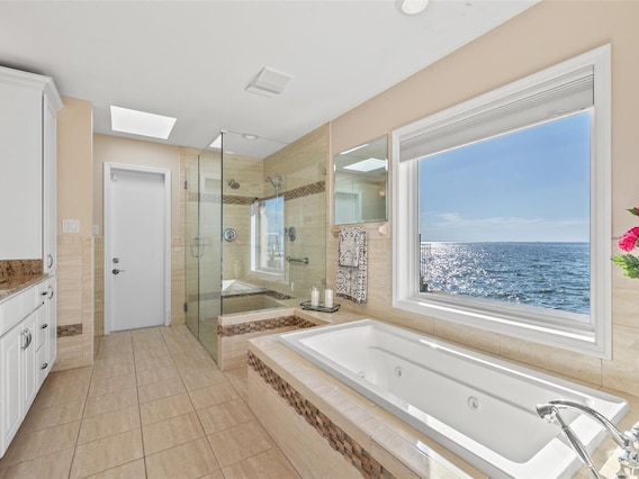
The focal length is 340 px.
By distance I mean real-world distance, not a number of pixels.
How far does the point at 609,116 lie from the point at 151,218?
14.5 ft

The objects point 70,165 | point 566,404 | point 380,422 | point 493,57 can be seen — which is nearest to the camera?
point 566,404

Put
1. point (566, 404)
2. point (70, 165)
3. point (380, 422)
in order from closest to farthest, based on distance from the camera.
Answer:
point (566, 404) < point (380, 422) < point (70, 165)

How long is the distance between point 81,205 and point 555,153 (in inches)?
138

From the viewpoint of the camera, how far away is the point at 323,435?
1.48 m

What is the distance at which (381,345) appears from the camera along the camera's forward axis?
2397mm

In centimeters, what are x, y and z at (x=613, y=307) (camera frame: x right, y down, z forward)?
(133, 31, 148)

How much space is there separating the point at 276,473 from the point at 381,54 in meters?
2.53

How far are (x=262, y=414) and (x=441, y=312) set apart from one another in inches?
52.1

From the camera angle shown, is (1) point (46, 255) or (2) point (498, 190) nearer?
(2) point (498, 190)

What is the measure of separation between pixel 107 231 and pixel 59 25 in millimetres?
2413

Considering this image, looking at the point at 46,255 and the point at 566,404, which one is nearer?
the point at 566,404

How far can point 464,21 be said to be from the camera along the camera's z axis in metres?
1.89

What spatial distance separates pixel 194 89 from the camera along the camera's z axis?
9.02 feet

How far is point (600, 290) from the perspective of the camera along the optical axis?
1525 mm

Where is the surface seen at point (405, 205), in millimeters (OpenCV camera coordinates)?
(683, -270, 2642)

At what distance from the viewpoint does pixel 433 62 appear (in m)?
2.28

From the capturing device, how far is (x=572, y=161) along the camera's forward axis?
5.82 feet

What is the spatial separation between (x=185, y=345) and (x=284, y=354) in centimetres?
207

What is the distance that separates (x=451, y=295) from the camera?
240 cm

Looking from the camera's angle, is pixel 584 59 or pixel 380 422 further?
pixel 584 59

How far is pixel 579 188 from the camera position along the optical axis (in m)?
1.73

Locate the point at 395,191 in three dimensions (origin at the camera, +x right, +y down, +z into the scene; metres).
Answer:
(0.60, -0.37, 2.63)
